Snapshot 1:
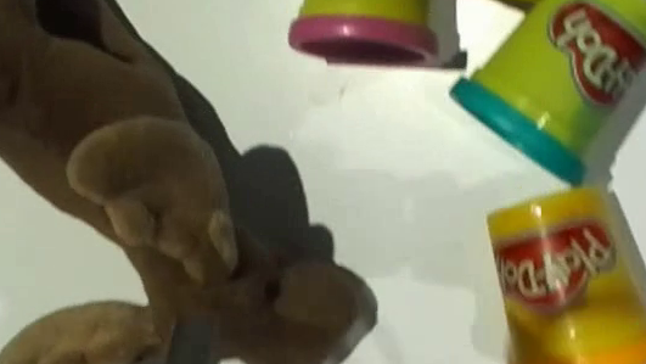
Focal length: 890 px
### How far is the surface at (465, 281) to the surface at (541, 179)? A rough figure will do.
Straight line: 46 millimetres.

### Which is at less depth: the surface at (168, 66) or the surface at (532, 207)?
Closer: the surface at (532, 207)

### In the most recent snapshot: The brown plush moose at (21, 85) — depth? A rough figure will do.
Roughly 290 millimetres from the viewpoint.

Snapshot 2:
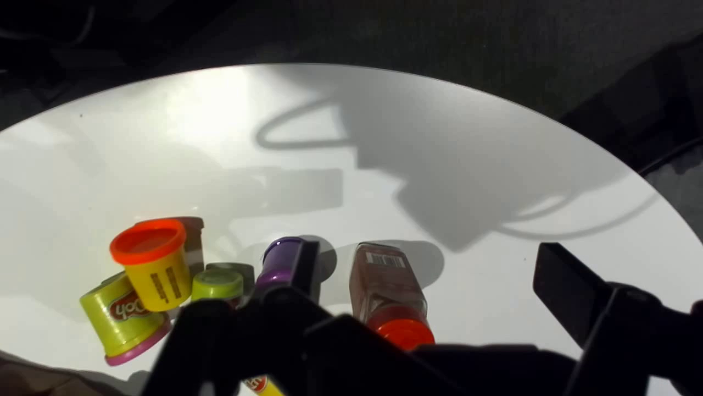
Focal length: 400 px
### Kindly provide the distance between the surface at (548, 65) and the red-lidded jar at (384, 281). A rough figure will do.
Looks like 998 millimetres.

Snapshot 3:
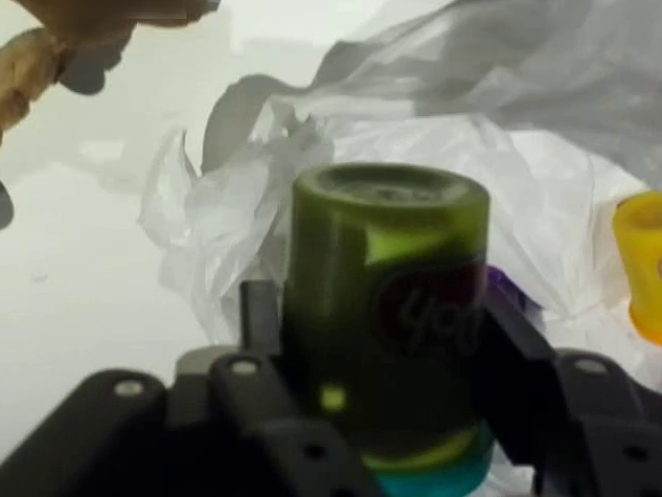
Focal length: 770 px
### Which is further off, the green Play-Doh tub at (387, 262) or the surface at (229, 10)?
The surface at (229, 10).

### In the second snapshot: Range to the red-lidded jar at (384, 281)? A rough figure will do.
Roughly 283 millimetres.

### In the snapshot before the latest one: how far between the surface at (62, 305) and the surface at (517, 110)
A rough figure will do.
403 millimetres or so.

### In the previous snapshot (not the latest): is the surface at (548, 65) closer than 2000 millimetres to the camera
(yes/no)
yes

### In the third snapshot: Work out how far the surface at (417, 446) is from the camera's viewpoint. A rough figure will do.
About 141 millimetres.

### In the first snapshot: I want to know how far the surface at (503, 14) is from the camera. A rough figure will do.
Somewhere near 314 millimetres.

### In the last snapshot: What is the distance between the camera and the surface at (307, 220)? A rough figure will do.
Roughly 137 millimetres.

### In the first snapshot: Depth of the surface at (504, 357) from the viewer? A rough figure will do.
I'd estimate 322 millimetres.

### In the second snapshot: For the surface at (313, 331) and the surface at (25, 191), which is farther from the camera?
the surface at (25, 191)

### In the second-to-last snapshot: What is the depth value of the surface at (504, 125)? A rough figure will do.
Close to 319 millimetres.

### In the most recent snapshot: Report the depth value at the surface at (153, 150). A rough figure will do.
That's 372 millimetres.

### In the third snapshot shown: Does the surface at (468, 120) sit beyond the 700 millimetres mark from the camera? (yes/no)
no

